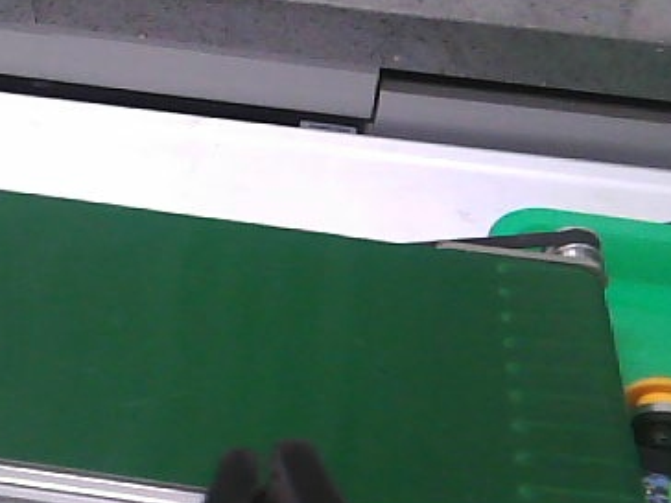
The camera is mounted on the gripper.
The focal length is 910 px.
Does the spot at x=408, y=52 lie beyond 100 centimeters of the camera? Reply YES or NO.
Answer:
NO
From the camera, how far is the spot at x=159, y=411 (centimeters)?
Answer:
approximately 34.8 centimeters
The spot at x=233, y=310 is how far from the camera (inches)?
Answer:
approximately 15.4 inches
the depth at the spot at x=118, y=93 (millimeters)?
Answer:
approximately 609 millimeters
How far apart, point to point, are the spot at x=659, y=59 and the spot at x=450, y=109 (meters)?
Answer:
approximately 0.126 meters
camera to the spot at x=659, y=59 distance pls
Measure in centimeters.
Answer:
approximately 55.3 centimeters
